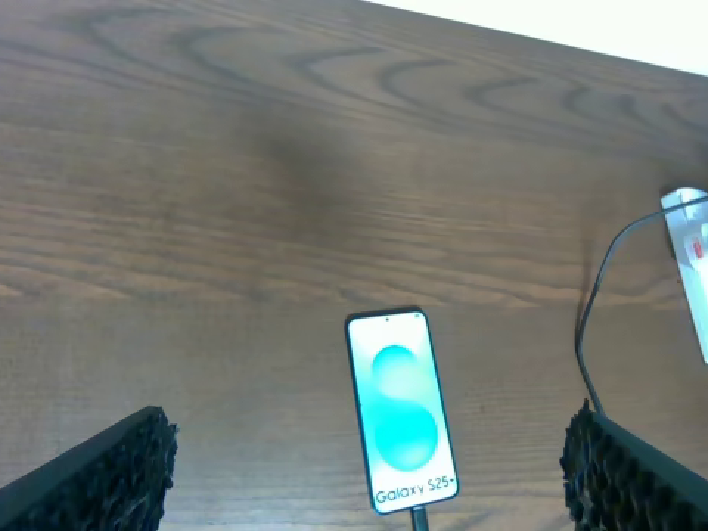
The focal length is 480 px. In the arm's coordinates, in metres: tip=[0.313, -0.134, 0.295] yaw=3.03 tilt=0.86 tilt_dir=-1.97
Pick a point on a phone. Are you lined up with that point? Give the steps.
Phone: pixel (397, 393)
Where the gripper would land if it went straight down: (246, 440)
Error right in the image ≈ 0.119 m
Error up in the image ≈ 0.040 m
Image right, in the arm's axes = (cos(yaw), sin(yaw)) = (cos(3.03), sin(3.03)) = (-0.994, 0.111)
Image up, in the arm's axes = (-sin(yaw), cos(yaw)) = (-0.111, -0.994)
Move = error right × image right + error up × image up = 0.119 × (-0.994, 0.111) + 0.040 × (-0.111, -0.994) = (-0.123, -0.027) m
Goal = tip + move = (0.313, -0.134) + (-0.123, -0.027) = (0.190, -0.161) m
Distance to move = √((-0.123)² + (-0.027)²) = 0.126 m
Lined up (within 0.02 m)? 0.126 ≥ 0.02, so no
